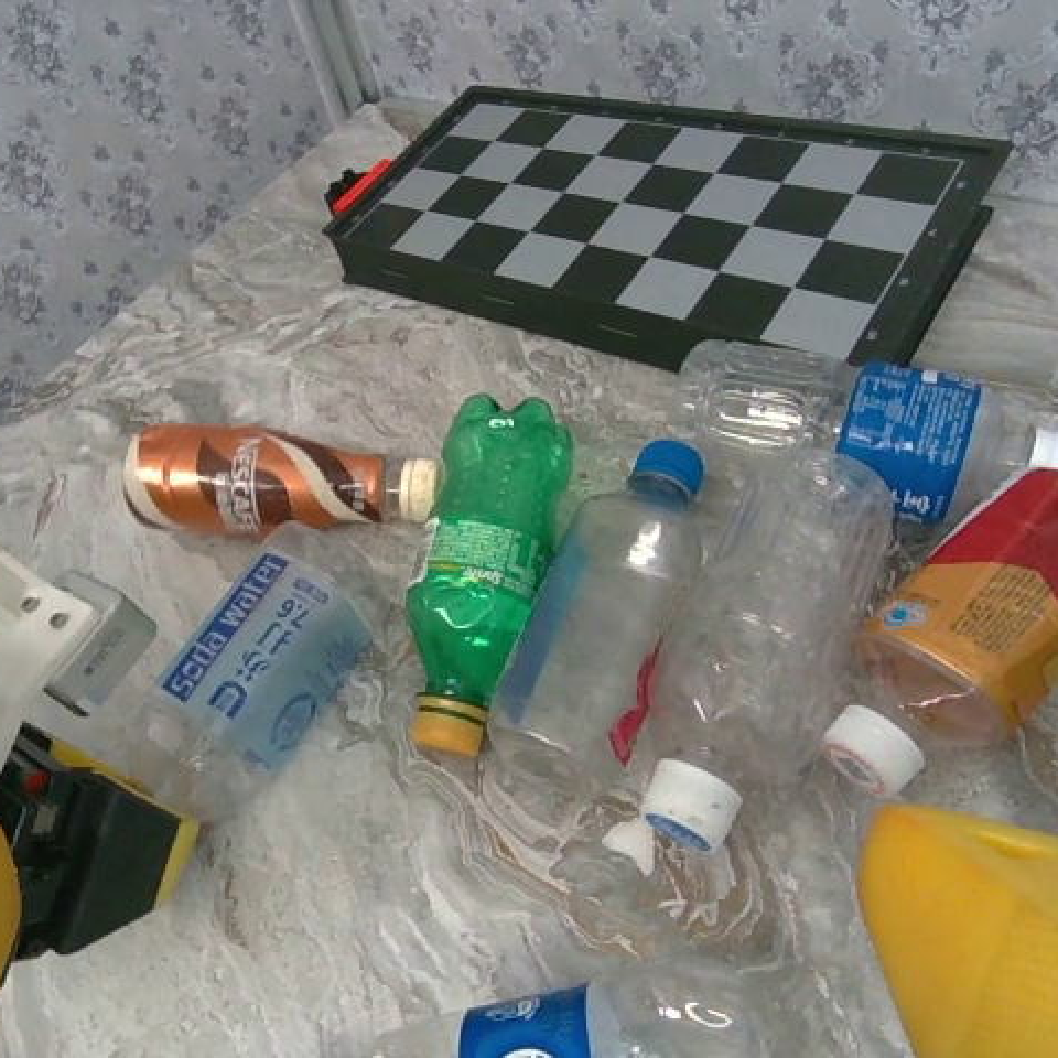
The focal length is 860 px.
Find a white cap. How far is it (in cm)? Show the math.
Location: (693, 805)
Endpoints: (649, 787), (731, 824)
Apparent span = √((731 - 649)² + (824 - 787)²) = 90 px
True span ≈ 3.0 cm
Distance from the camera = focal length · true span / apparent span = 860 · 3.0 / 90 = 28.7 cm
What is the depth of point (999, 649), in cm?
28.6
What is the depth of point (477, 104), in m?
0.617
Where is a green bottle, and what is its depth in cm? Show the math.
Location: (486, 552)
Endpoints: (435, 749), (522, 402)
Apparent span = √((522 - 435)² + (749 - 402)²) = 358 px
True span ≈ 15.9 cm
Distance from the camera = focal length · true span / apparent span = 860 · 15.9 / 358 = 38.2 cm
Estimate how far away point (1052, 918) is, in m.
0.066
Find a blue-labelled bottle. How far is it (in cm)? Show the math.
Location: (236, 699)
Endpoints: (196, 628), (316, 718)
Apparent span = √((316 - 196)² + (718 - 628)²) = 150 px
True span ≈ 6.7 cm
Distance from the camera = focal length · true span / apparent span = 860 · 6.7 / 150 = 38.4 cm
